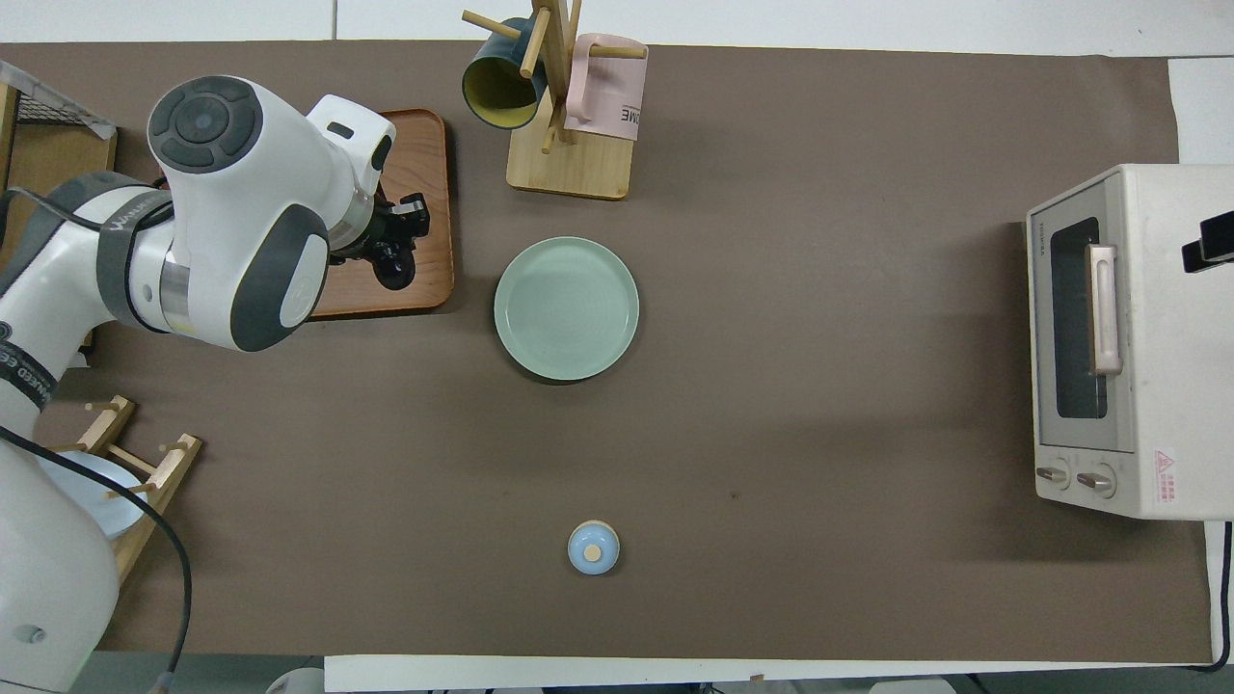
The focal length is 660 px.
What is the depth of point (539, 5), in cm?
57.0
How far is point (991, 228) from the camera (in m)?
0.87
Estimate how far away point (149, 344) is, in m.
0.85
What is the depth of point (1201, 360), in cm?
65.5
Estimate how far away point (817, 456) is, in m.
0.84
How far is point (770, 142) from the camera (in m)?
0.88
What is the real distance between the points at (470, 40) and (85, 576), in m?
0.76
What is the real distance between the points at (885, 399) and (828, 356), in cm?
9.2
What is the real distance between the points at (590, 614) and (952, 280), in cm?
63.2
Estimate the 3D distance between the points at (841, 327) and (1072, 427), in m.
0.28
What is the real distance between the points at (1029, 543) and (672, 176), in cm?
65.9
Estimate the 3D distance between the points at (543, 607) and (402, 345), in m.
0.38
